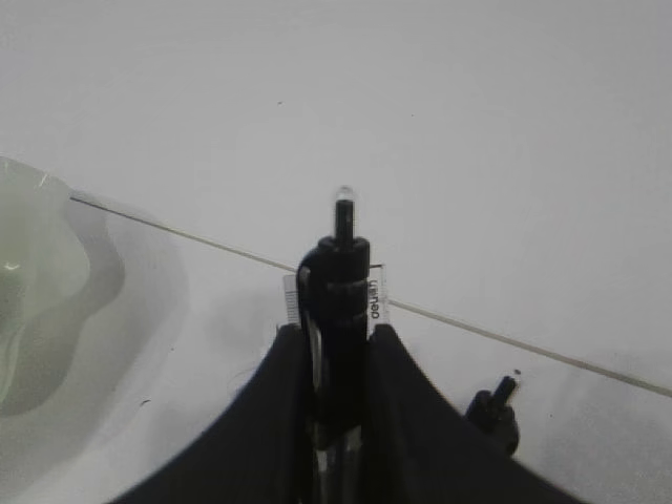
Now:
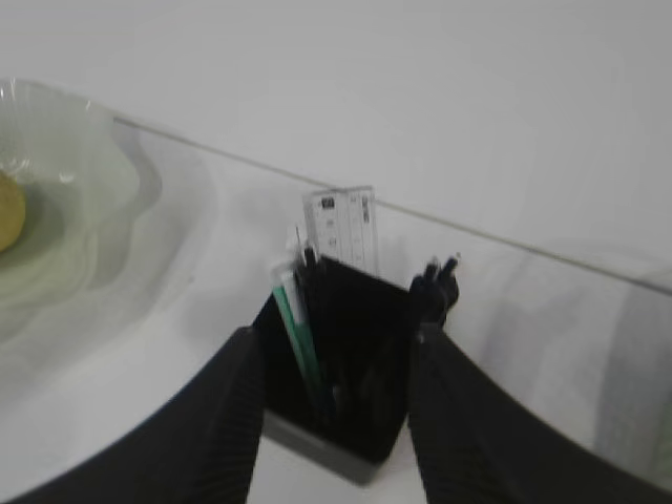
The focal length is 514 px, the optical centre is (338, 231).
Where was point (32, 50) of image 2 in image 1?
[0, 127]
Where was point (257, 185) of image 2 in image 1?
[241, 279]
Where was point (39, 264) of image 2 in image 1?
out of view
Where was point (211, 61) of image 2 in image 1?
[200, 142]
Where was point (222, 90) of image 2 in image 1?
[208, 172]
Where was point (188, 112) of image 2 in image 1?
[167, 195]
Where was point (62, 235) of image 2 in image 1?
out of view
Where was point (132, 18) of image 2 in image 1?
[118, 98]
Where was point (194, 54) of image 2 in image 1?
[182, 134]
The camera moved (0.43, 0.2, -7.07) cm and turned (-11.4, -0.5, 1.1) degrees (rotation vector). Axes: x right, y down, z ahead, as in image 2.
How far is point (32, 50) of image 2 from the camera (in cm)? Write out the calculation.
Match in image 1: (0, 127)
Lens distortion: small
With the camera's turn undone = (0, 127) rotated by (11.4, 0.5, -1.1) degrees = (-17, 23)
Disparity in x = -17 - 32 = -49 px
Pixels from centre = -17 - 338 = -355 px
Depth = (focal length · move right - pixels from centre · move ahead) / disparity = (514 · 0.43 - (-355) · (-7.07)) / (-49) = (221.02 - 2509.85) / (-49) = -2288.83 / (-49) = 46.7 cm
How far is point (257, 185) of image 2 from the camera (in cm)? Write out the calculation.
Match in image 1: (241, 279)
Lens distortion: small
With the camera's turn undone = (241, 279) rotated by (11.4, 0.5, -1.1) degrees = (246, 178)
Disparity in x = 246 - 257 = -11 px
Pixels from centre = 246 - 338 = -92 px
Depth = (focal length · move right - pixels from centre · move ahead) / disparity = (514 · 0.43 - (-92) · (-7.07)) / (-11) = (221.02 - 650.44) / (-11) = -429.42 / (-11) = 39.0 cm
